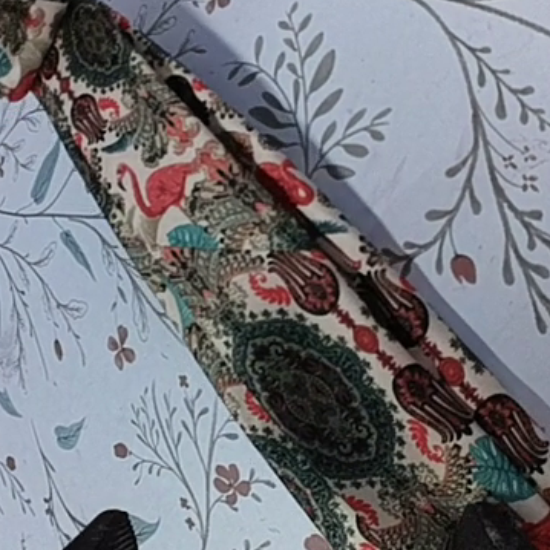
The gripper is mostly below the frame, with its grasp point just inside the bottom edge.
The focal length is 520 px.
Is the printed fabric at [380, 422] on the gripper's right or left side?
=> right
